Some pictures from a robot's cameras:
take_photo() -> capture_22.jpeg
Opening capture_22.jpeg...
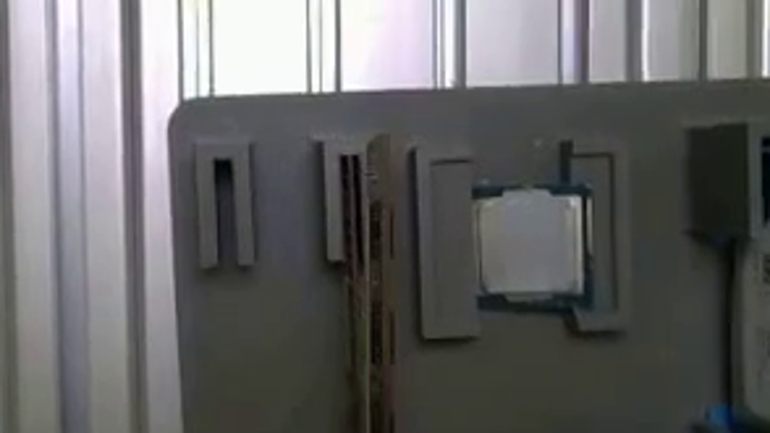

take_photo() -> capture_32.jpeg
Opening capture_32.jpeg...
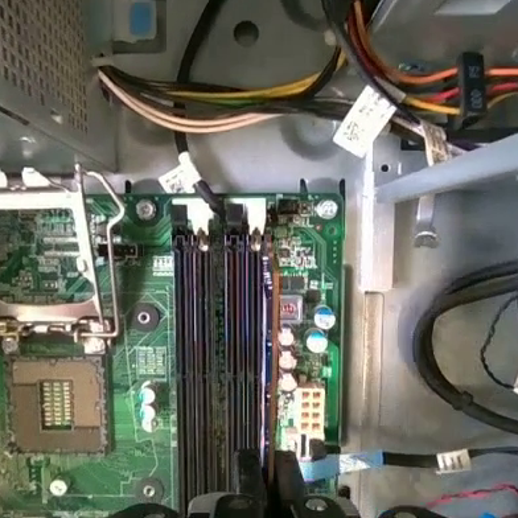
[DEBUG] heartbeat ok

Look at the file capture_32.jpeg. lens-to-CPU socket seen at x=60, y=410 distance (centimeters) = 21.8
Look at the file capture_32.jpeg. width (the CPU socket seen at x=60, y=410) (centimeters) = 4.0
